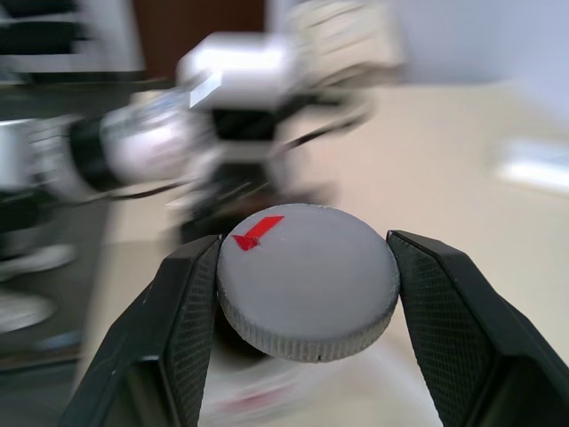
### hey which is further back, the spot at (40, 157) or the spot at (316, 350)
spot at (40, 157)

### I need to know: is the spot at (243, 334) nearer the camera than the spot at (300, 207) is? True or false?
true

### Looking at this photo, what's the depth of the spot at (148, 166) in centimeters?
25.8

### Say whether the spot at (122, 139) sits closer to the lens than the spot at (192, 99) does. True or false?
false

### Tell me how far it is between the spot at (122, 139) and the spot at (192, 99). Report lengths in centimeters.
10.1

